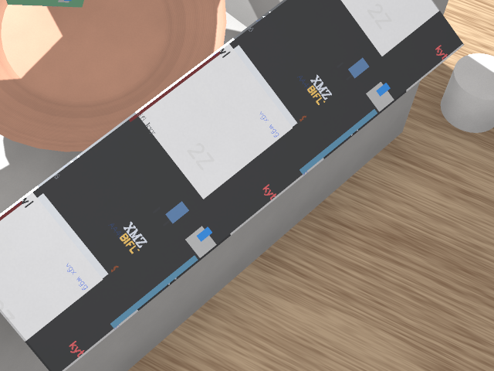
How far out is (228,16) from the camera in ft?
1.869

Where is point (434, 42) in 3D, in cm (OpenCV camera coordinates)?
(7.2, -5.5, 29.2)

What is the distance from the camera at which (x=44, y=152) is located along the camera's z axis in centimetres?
49.1

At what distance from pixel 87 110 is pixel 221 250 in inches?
5.48

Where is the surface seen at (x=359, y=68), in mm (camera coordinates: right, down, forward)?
(42, -44, 285)

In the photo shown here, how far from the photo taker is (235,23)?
0.566m

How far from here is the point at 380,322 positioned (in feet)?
1.438

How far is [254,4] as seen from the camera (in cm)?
54.0

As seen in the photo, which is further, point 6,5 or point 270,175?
point 6,5

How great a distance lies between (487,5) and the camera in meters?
0.595

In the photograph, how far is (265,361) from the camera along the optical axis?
422 millimetres

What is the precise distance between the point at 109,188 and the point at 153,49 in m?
0.250

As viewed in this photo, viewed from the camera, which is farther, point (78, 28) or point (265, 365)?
point (78, 28)

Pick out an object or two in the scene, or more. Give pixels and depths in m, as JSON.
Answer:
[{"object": "cylinder", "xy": [471, 94], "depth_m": 0.495}]

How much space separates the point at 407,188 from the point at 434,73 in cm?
10.7

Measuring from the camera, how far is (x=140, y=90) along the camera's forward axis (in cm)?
48.4

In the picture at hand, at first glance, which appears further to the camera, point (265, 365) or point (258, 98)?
point (265, 365)

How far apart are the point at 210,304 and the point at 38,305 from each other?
19.1 centimetres
